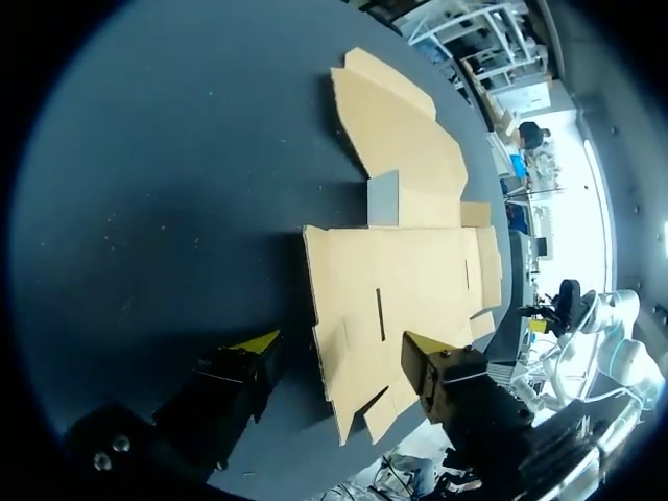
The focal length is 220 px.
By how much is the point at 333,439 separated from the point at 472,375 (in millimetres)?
135

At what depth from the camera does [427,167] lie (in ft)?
0.756

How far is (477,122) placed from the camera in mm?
528

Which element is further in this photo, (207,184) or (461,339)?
(461,339)

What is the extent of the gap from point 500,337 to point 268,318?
131.9cm

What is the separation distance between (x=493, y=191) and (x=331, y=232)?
0.552 m

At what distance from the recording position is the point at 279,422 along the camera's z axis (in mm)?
107

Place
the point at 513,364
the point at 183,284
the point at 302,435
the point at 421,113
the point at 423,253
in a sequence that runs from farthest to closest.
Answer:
the point at 513,364 → the point at 421,113 → the point at 423,253 → the point at 302,435 → the point at 183,284

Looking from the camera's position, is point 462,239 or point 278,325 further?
point 462,239

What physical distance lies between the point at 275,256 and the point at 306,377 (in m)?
0.078

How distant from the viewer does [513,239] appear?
2.944 feet

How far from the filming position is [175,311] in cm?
8.2

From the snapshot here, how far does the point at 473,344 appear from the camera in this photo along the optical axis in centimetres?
30.5

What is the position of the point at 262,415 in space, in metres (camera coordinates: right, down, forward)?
(-0.049, 0.097, 0.102)

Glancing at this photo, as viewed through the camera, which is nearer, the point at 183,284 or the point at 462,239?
the point at 183,284

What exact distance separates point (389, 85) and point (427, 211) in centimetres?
16.7

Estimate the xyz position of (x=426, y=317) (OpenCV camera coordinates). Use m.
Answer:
(0.085, 0.061, 0.207)

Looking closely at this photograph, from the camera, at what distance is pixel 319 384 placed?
12.9 centimetres

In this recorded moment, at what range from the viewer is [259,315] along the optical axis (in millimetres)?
110

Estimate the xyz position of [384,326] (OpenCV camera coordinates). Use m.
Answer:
(0.033, 0.055, 0.168)

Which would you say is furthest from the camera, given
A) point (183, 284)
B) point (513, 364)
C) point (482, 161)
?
point (513, 364)

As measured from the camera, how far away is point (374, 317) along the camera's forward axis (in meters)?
0.161

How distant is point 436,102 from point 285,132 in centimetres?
34.4
